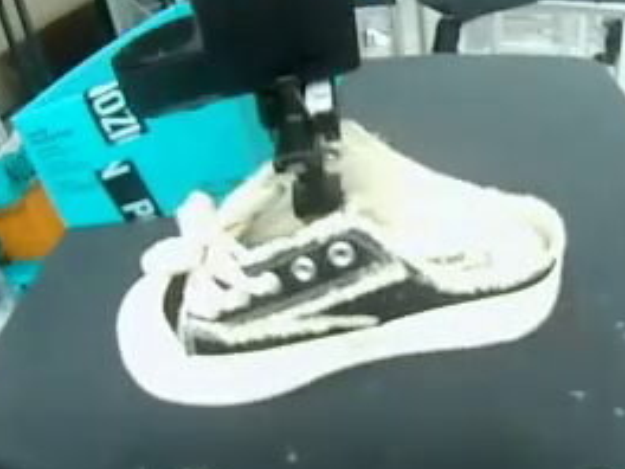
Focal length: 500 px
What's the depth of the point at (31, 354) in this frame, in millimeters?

414 millimeters

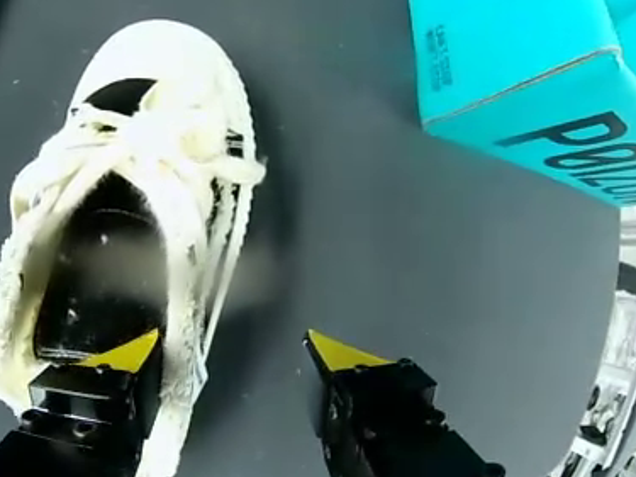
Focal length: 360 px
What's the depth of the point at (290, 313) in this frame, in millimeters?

210 millimeters

